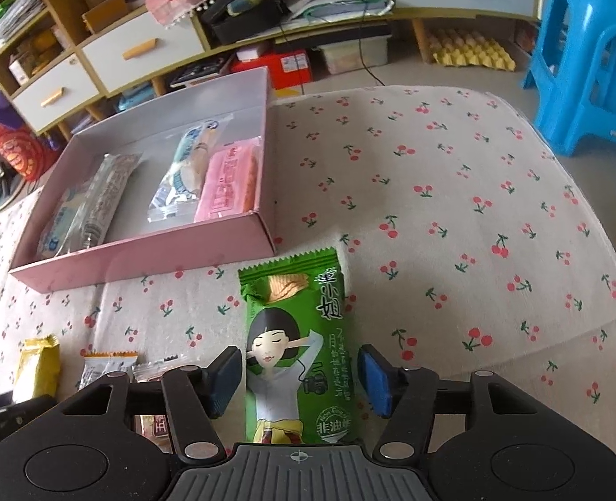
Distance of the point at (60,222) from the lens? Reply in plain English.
Depth: 254 millimetres.
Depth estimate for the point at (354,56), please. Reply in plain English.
It's about 874 millimetres away.
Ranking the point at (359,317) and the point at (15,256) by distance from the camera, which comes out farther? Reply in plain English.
The farther one is the point at (15,256).
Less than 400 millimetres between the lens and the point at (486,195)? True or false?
True.
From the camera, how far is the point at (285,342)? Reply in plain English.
That's 124 millimetres.
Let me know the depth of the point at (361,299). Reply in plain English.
Close to 189 millimetres.
